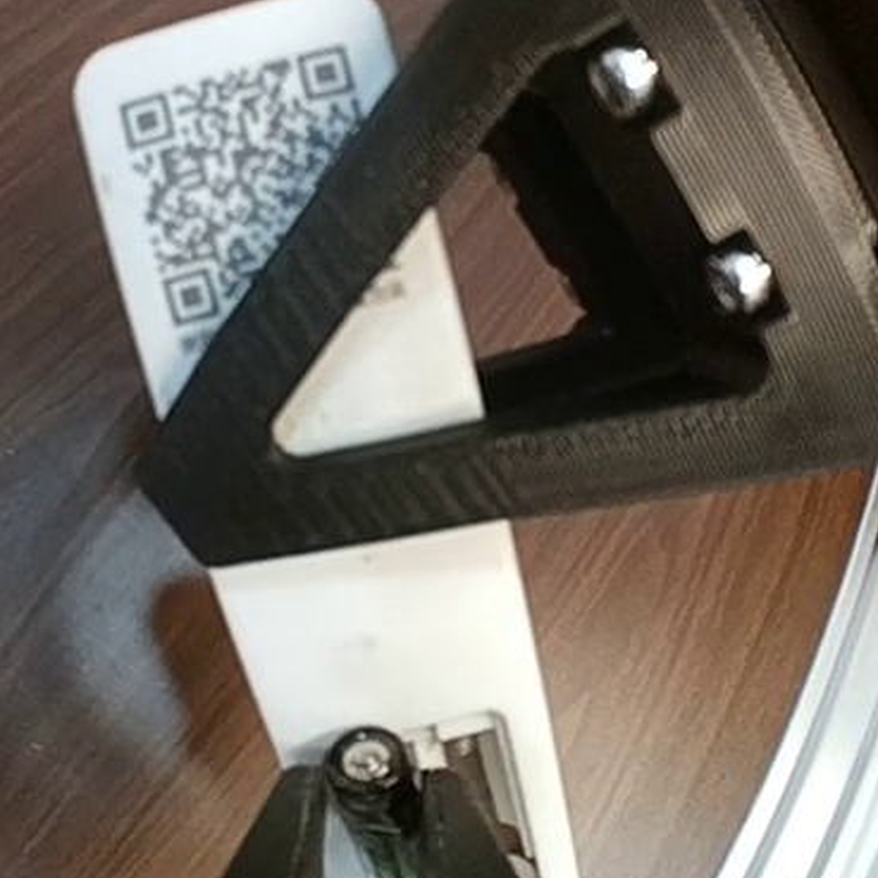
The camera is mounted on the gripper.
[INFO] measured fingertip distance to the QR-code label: 8.0 cm
